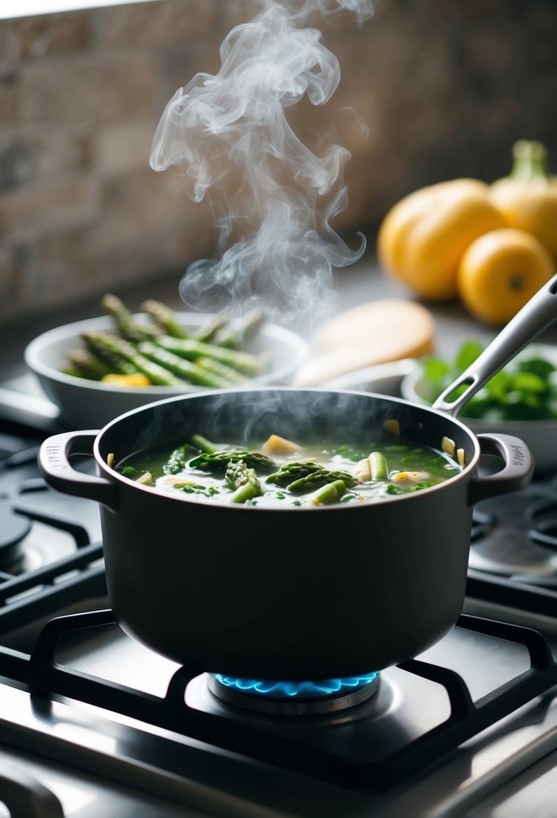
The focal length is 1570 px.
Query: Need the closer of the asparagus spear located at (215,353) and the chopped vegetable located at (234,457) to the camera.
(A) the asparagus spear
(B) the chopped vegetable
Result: (B)
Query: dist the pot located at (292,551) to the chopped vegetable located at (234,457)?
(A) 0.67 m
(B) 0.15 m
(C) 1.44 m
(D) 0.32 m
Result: (B)
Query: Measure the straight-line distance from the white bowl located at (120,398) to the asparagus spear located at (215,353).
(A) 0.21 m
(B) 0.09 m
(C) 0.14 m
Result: (C)
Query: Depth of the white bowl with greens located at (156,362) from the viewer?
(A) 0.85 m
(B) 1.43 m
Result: (B)
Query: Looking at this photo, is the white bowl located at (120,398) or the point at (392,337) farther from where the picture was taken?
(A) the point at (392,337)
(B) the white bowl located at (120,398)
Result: (A)
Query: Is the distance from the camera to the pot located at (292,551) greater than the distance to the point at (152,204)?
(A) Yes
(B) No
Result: (B)
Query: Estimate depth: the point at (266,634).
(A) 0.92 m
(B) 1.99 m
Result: (A)
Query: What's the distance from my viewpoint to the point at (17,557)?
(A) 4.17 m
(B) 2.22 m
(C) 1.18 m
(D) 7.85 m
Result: (C)
